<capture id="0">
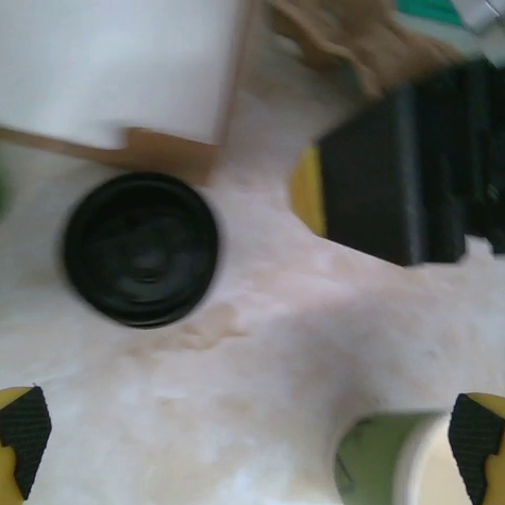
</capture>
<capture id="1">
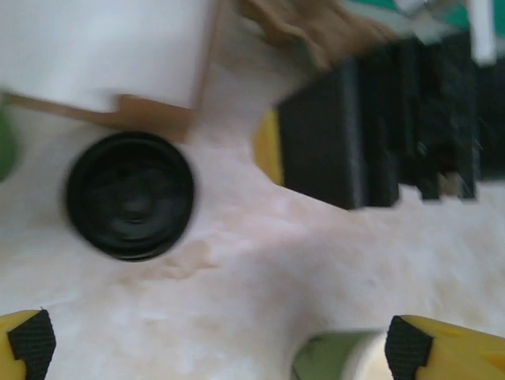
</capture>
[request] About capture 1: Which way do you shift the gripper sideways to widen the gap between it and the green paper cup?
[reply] Left.
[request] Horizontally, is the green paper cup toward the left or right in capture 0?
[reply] Right.
